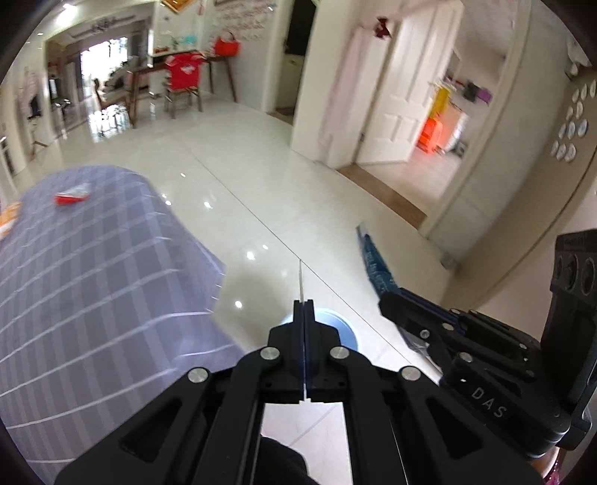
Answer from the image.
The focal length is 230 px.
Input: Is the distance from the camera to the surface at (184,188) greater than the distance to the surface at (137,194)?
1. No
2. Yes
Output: 2. Yes
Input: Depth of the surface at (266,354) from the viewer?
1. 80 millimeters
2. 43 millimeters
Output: 1. 80 millimeters
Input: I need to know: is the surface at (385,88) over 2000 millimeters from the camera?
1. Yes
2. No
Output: 2. No
